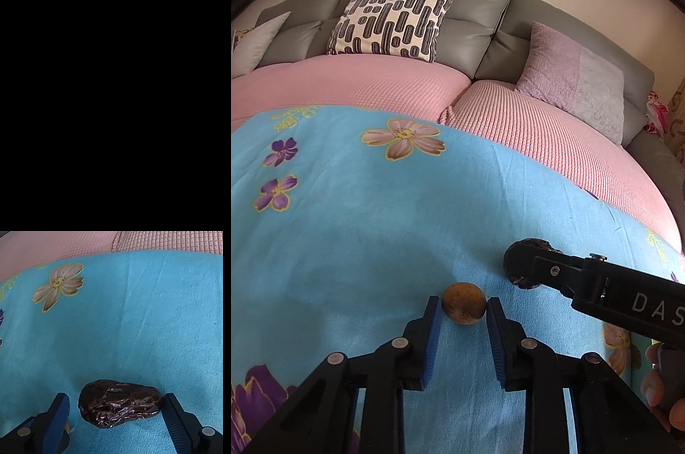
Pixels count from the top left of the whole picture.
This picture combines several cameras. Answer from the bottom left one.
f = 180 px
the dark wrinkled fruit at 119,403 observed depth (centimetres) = 10.5
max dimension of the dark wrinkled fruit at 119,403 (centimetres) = 5.3
